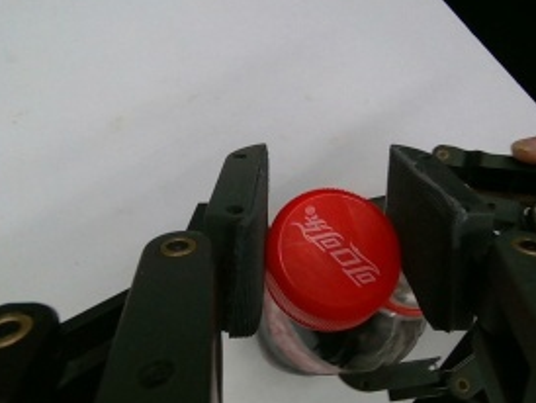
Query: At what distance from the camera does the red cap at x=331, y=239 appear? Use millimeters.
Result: 86 mm
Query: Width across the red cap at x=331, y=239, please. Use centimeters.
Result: 2.7 cm
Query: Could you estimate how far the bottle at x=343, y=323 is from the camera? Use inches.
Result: 3.3 in
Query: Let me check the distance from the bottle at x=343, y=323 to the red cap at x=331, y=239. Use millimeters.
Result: 17 mm
